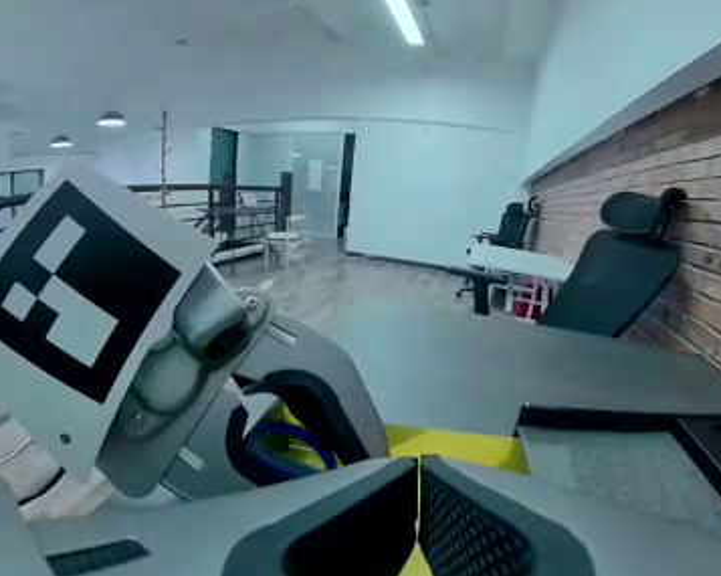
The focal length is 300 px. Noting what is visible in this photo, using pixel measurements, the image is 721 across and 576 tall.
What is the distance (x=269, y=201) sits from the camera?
4.55 m

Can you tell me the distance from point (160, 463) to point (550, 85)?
9.816 ft

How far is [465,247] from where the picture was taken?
12.704ft

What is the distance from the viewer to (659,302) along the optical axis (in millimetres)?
600

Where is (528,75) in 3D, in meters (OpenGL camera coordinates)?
(1.982, 2.727, -3.052)

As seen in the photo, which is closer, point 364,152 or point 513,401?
point 513,401

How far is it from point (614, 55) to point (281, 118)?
170.93 inches

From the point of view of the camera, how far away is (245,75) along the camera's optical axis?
13.563ft

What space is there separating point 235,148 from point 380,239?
9.812 feet

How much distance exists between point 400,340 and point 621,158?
126.5 centimetres

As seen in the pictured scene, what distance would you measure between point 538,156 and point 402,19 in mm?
1890

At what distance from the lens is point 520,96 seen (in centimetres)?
316.0

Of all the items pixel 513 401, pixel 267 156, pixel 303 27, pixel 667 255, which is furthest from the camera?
pixel 267 156

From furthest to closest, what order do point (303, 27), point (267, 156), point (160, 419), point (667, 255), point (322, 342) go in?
point (267, 156)
point (303, 27)
point (667, 255)
point (322, 342)
point (160, 419)

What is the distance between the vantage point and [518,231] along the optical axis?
9.264 ft

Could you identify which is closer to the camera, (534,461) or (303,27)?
(534,461)

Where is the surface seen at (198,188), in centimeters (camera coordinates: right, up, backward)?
(-217.8, 131.4, -390.7)

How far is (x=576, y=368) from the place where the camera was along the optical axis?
38.0 centimetres

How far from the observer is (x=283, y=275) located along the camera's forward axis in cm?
351.0

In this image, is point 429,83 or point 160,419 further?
point 429,83

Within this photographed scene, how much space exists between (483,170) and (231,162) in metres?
4.02

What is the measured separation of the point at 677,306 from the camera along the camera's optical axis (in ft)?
1.70

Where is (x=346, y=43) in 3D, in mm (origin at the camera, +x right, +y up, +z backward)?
(-318, 3396, -3702)
